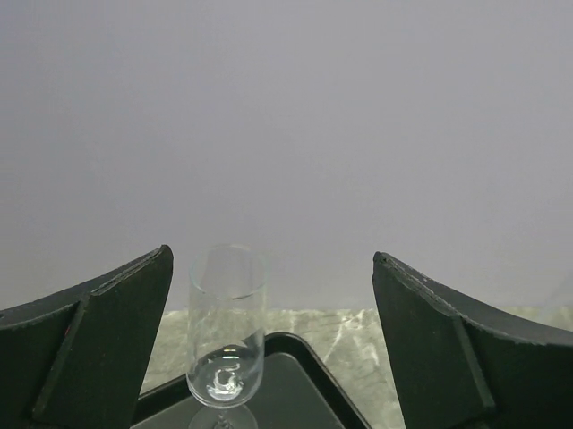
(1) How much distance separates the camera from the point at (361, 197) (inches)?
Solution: That's 15.8 in.
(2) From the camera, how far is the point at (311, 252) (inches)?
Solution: Around 17.4 in.
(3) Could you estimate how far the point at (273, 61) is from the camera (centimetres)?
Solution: About 30.3 cm from the camera.
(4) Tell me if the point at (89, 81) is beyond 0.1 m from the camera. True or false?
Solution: True.
